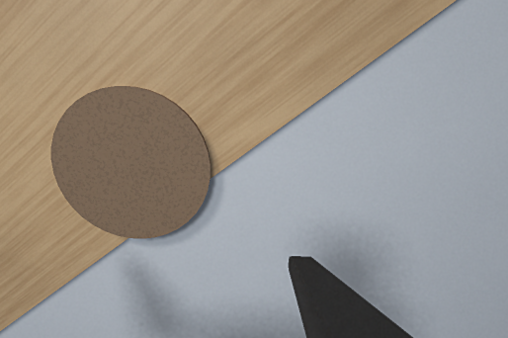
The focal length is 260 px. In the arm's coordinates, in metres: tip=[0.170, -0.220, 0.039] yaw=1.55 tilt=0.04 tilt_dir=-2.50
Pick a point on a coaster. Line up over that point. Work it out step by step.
Coaster: at (130, 161)
Going straight down, the gripper lands at: (161, 174)
Error right in the picture ≈ -0.016 m
Error up in the picture ≈ 0.007 m
Picture right, in the arm's axes = (cos(yaw), sin(yaw)) = (cos(1.55), sin(1.55)) = (0.021, 1.000)
Picture up, in the arm's axes = (-sin(yaw), cos(yaw)) = (-1.000, 0.021)
Move = error right × picture right + error up × picture up = -0.016 × (0.021, 1.000) + 0.007 × (-1.000, 0.021) = (-0.007, -0.016) m
New position = tip + move = (0.170, -0.220) + (-0.007, -0.016) = (0.163, -0.236) m
Length of the move = √((-0.007)² + (-0.016)²) = 0.017 m
Lined up before the move (within 0.02 m)? 0.017 < 0.02, so yes
